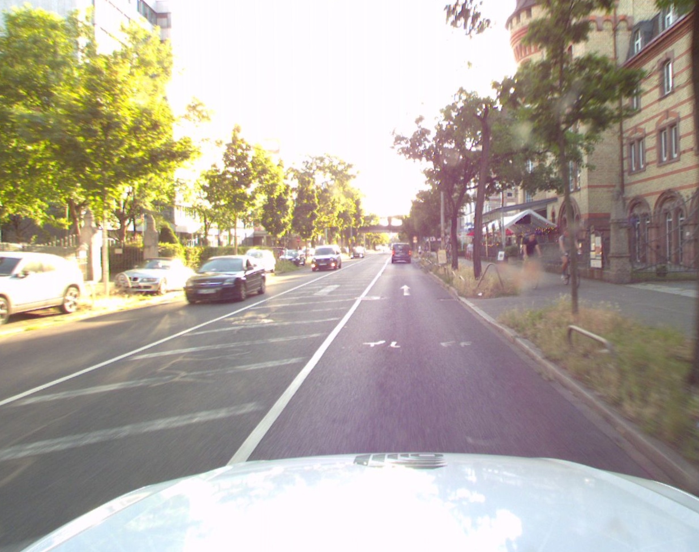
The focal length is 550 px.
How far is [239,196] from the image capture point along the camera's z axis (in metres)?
30.2

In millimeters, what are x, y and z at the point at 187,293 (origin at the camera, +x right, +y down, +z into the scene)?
(-6094, 612, 21500)

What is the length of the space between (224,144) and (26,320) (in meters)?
22.6

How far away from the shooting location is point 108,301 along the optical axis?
55.6ft

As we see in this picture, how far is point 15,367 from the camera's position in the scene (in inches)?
311

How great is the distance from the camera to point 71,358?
8.36 metres

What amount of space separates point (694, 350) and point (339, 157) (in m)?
70.7

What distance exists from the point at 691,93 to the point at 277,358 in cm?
580

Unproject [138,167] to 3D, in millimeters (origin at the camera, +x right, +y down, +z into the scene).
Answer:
(-6413, -3314, 17230)

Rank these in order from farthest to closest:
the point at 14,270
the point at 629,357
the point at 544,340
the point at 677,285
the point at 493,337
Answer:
1. the point at 677,285
2. the point at 14,270
3. the point at 493,337
4. the point at 544,340
5. the point at 629,357

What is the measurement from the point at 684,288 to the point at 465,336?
8.68 metres

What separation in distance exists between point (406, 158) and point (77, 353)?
23.4 meters

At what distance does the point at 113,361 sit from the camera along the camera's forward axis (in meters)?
7.78

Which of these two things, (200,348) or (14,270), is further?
(14,270)

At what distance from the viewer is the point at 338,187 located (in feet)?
234

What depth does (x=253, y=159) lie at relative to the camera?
3150 cm

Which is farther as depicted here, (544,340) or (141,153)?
(141,153)

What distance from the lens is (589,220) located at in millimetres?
30069

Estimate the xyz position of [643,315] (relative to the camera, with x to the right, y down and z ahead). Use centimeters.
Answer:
(547, 71, 983)

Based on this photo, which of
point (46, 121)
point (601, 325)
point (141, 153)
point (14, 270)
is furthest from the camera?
point (141, 153)

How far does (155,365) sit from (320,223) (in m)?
57.0

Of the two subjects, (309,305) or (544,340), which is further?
(309,305)

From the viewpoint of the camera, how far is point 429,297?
17.2 metres
